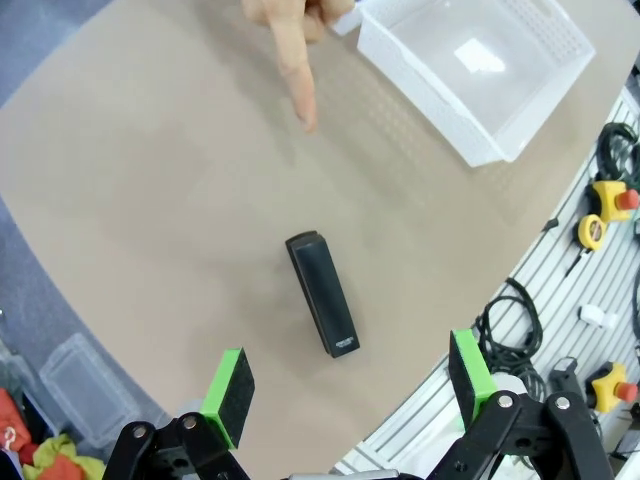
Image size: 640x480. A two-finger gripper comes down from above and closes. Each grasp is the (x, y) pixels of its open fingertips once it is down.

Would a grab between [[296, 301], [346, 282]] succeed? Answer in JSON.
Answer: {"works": true}

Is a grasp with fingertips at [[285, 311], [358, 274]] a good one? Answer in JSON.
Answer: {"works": true}

